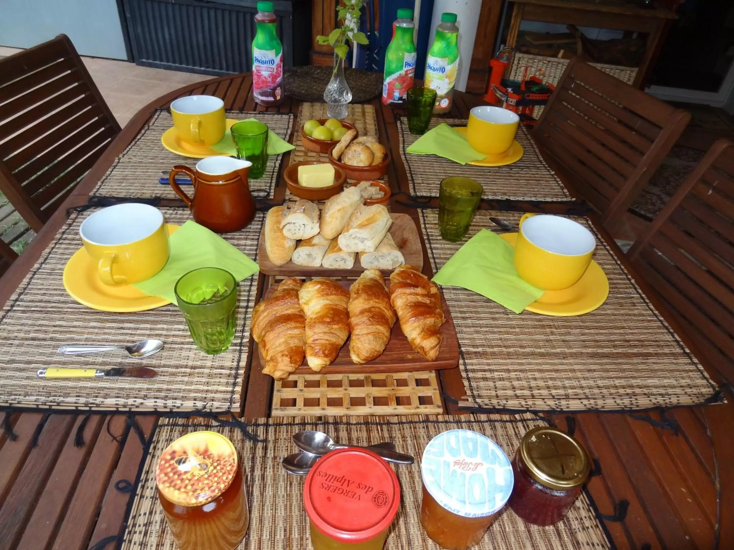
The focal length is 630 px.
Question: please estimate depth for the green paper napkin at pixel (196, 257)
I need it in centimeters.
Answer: Maybe 86.6 centimeters.

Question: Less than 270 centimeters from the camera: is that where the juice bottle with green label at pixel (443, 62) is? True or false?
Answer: true

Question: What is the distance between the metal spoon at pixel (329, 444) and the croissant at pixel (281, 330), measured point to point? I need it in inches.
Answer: Straight line: 5.9 inches.

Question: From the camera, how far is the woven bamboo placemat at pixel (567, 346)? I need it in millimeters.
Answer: The woven bamboo placemat at pixel (567, 346) sits about 792 millimeters away.

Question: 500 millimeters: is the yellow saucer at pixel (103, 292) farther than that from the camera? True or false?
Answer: true

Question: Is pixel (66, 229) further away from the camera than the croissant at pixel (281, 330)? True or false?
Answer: true

